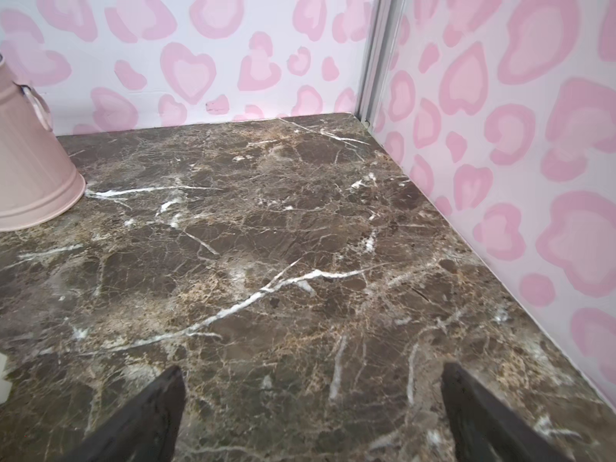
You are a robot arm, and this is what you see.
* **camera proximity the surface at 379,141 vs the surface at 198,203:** the surface at 198,203
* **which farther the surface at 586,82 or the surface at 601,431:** the surface at 586,82
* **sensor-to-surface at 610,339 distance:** 22.4cm
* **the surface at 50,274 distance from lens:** 21.9cm
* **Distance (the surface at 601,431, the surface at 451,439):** 10.6cm
